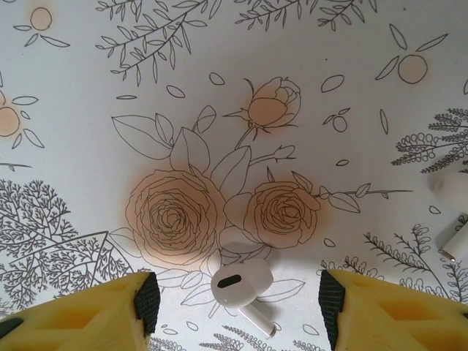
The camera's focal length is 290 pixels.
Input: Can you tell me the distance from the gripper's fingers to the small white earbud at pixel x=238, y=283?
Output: 1 cm in a straight line.
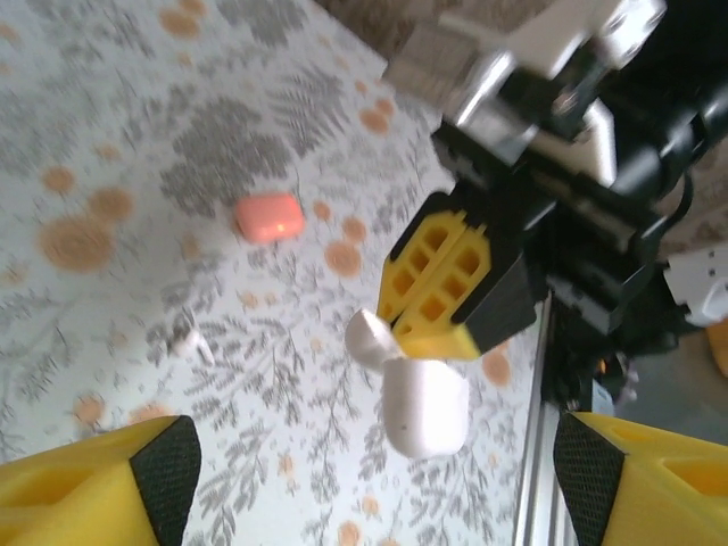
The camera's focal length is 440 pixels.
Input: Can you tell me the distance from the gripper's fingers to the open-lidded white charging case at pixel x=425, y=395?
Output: 5 cm in a straight line.
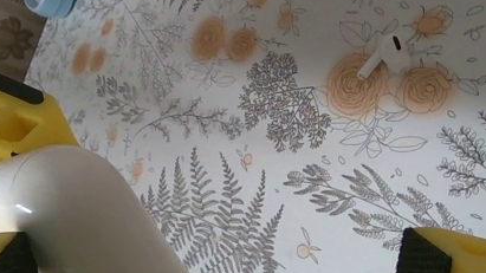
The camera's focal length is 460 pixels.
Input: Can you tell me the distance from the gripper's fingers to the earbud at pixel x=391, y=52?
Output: 19 cm in a straight line.
